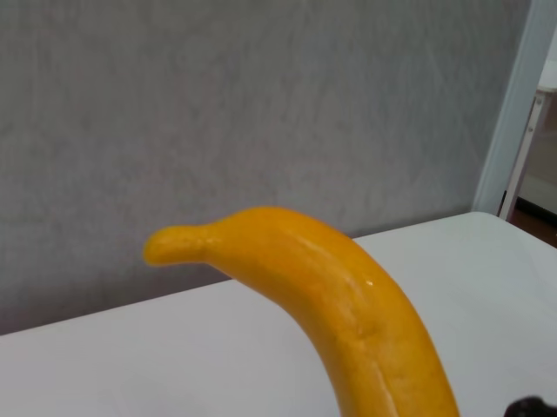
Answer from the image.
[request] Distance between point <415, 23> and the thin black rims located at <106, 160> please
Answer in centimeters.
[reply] I'd need a view that shows the thin black rims, and this one doesn't.
[request] Determine whether point <526, 49> is positioned at a distance of less than 200 cm from the camera.
[reply] Yes.
[request] Compute the depth of point <167, 318> in camera coordinates. Answer in centimeters.
[reply] That's 55.7 cm.
[request] distance from camera to the white table located at <131, 366>? Answer in centimeters.
[reply] It's about 49.4 cm away.
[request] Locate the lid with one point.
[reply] I can't spot any lid.
